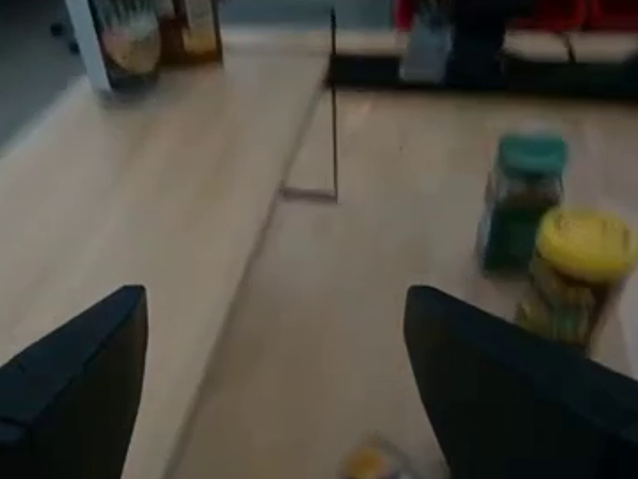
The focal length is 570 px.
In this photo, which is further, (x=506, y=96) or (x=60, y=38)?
(x=60, y=38)

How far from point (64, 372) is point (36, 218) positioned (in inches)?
10.51

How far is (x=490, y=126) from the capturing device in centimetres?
63.4

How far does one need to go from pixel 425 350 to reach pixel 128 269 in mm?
200

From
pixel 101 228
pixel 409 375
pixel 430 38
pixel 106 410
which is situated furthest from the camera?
pixel 430 38

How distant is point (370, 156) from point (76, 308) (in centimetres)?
40.1

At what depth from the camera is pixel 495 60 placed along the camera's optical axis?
670mm

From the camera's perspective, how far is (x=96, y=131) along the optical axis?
0.370 meters

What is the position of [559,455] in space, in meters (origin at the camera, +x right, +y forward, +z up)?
(0.027, 0.072, -0.025)

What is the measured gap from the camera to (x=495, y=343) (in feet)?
0.282

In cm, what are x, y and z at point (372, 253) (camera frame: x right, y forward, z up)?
(4.2, 49.1, -1.1)

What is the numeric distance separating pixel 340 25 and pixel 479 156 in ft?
8.093

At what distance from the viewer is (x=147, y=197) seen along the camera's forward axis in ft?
1.030

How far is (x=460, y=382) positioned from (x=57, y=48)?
10.872ft

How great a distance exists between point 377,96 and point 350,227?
0.797 ft

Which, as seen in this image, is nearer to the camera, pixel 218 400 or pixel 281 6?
pixel 218 400

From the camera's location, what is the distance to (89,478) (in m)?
0.073

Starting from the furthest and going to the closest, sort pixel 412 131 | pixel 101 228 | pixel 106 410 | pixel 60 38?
pixel 60 38
pixel 412 131
pixel 101 228
pixel 106 410

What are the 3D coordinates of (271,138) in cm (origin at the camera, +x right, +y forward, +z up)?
(-3.0, 35.5, 6.3)

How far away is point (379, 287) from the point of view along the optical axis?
0.462 m

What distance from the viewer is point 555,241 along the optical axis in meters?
0.337

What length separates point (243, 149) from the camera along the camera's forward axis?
1.140ft

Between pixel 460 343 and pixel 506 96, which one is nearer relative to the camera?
pixel 460 343
